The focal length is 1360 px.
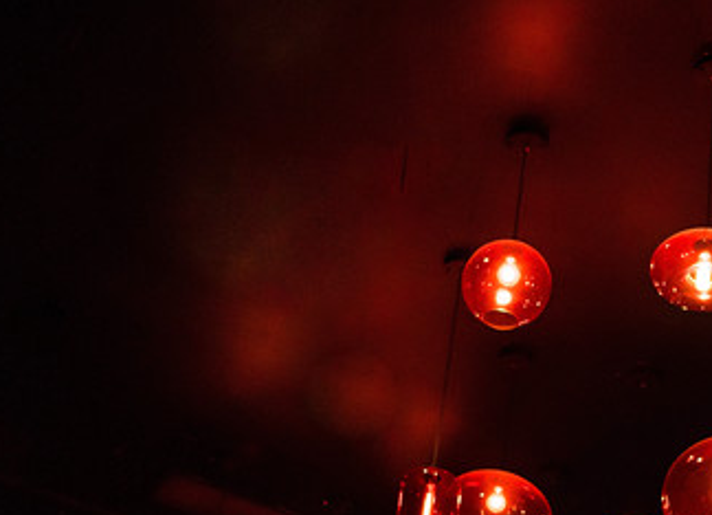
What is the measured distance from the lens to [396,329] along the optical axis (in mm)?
4084

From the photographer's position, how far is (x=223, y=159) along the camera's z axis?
3.54 m

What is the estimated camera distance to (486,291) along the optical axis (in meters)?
2.98

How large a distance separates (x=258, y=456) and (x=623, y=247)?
1717 mm

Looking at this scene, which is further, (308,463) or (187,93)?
(308,463)

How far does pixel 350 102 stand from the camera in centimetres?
332

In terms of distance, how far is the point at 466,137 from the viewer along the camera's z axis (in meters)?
3.38

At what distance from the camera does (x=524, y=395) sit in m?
4.32

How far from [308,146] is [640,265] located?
0.98 m

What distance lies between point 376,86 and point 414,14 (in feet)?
0.84

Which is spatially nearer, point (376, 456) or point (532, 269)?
point (532, 269)

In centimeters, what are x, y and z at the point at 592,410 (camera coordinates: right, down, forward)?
(76, 49, 434)

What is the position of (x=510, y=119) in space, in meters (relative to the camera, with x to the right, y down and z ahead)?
(0.37, -0.33, 3.32)

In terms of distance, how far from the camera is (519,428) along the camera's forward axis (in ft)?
14.7

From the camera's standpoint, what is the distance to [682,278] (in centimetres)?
273

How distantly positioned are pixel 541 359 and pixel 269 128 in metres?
1.24

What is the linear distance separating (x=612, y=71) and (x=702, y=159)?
386mm

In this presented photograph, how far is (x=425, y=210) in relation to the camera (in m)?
3.62

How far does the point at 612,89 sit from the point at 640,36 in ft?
0.58

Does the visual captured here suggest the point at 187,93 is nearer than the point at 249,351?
Yes

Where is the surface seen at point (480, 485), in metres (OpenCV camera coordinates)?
(0.29, 0.52, 3.08)
